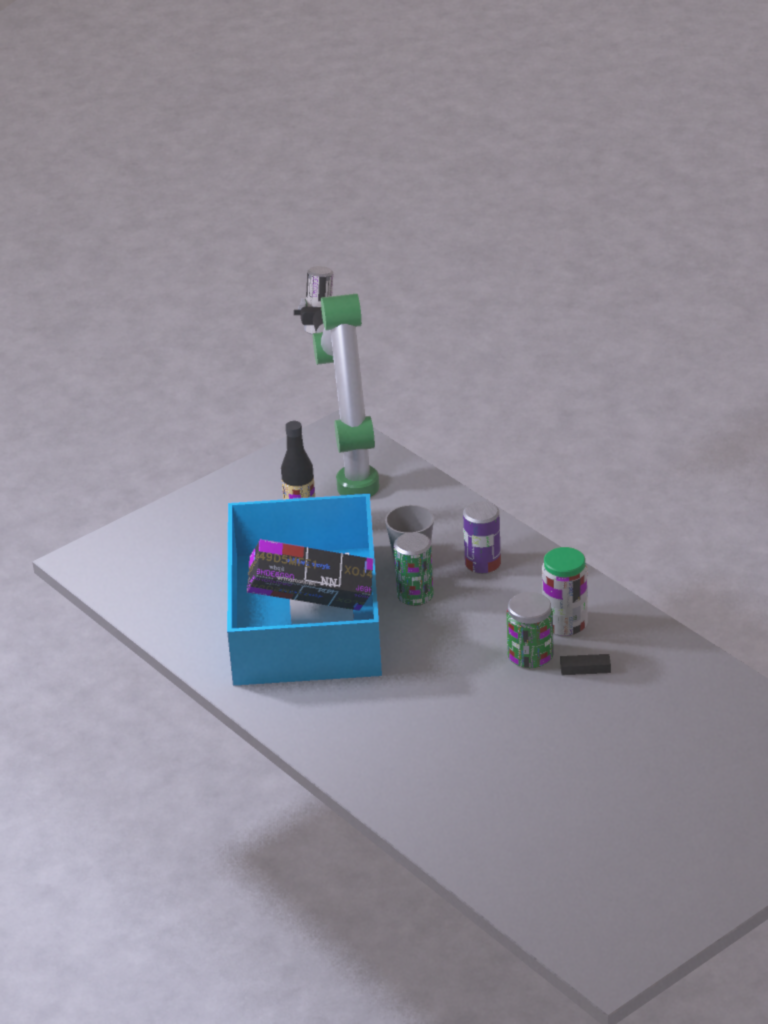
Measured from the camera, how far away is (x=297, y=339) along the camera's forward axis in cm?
693.7

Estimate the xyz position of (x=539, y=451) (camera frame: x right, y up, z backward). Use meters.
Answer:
(0.381, 0.148, -6.465)

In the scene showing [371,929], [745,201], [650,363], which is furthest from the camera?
[745,201]

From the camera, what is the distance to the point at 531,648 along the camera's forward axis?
4.559 m

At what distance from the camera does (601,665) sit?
4.561 m

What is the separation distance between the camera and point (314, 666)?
4576 millimetres

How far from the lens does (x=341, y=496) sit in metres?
4.831

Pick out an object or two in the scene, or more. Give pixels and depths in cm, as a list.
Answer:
- can (482, 537): 476.5 cm
- jar (566, 589): 459.3 cm

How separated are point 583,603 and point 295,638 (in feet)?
1.684

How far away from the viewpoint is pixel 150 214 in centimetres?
751.9

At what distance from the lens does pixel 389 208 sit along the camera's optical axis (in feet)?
24.543

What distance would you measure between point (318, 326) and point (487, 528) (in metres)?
0.684

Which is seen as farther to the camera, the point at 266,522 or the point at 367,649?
the point at 266,522

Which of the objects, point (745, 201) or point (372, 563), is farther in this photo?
point (745, 201)

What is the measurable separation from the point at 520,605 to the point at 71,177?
3.557m

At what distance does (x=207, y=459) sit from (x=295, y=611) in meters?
1.912

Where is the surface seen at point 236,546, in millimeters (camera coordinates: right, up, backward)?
(-272, -64, -4880)

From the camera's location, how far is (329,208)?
7.497 meters
